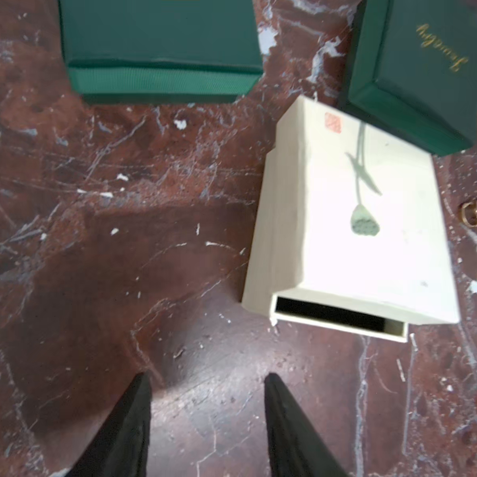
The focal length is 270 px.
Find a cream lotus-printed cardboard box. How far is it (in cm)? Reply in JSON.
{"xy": [351, 259], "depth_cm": 11.1}
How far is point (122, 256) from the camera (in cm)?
13.3
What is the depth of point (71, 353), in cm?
12.3
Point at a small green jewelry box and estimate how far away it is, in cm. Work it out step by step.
Location: (142, 50)
Opposite edges: (62, 51), (260, 51)
Apparent size = 260 - 62 = 198 px
True size ≈ 8.3 cm
Distance from the camera = focal length * true size / apparent size = 270 * 8.3 / 198 = 11.3 cm
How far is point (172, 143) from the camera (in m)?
0.144
